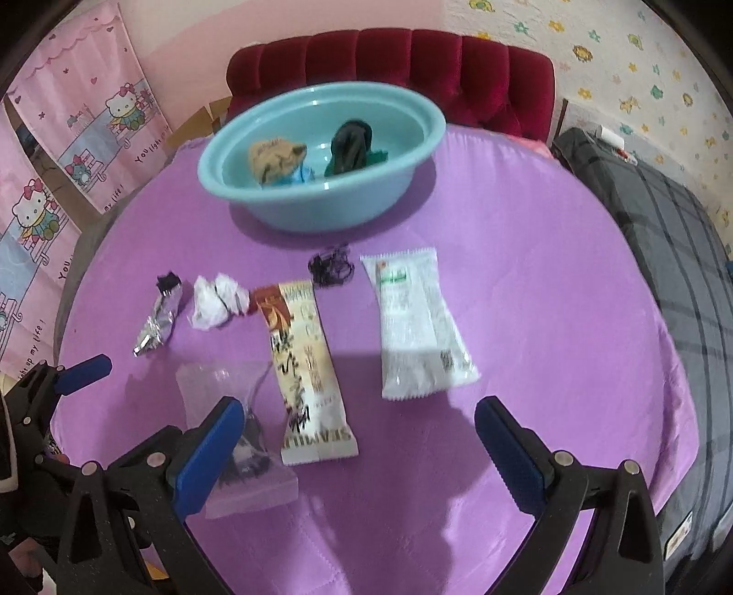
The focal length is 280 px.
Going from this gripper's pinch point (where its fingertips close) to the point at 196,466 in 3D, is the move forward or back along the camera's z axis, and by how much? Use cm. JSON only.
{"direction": "back", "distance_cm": 6.2}

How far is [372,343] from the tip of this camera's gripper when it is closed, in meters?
0.103

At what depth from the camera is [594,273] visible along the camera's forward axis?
0.750 feet

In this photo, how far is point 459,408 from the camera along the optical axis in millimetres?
198

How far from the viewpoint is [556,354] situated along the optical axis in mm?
203

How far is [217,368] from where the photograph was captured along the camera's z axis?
0.765ft

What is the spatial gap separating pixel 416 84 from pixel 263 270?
0.911 meters

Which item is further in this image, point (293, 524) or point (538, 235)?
point (538, 235)

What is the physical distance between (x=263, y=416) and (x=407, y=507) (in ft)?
0.441

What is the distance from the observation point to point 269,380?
0.226 m

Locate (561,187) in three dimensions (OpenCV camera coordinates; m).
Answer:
(0.279, -0.180, 0.286)

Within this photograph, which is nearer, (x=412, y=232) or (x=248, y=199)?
(x=248, y=199)

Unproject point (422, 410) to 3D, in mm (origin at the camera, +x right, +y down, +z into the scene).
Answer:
(46, 70, 201)

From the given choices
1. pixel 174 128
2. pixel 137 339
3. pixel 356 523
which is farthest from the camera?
pixel 174 128

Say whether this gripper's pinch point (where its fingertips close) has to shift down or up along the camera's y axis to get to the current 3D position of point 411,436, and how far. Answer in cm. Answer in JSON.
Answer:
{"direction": "down", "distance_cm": 5.2}

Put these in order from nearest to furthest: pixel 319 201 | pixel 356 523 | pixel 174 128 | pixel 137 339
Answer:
pixel 356 523 < pixel 319 201 < pixel 137 339 < pixel 174 128

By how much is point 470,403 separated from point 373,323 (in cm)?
10.4

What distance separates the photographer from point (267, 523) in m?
0.172

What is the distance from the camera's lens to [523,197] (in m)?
0.285

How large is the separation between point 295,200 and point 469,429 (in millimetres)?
215

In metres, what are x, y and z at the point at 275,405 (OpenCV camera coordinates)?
(-0.070, 0.073, 0.216)

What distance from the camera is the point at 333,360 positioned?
0.227 metres

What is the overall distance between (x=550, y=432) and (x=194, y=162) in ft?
2.087

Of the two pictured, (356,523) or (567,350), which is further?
(567,350)

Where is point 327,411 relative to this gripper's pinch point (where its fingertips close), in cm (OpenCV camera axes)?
(-2.6, 3.2, 6.7)

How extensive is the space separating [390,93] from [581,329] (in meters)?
0.354

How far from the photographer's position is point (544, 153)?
0.361 metres
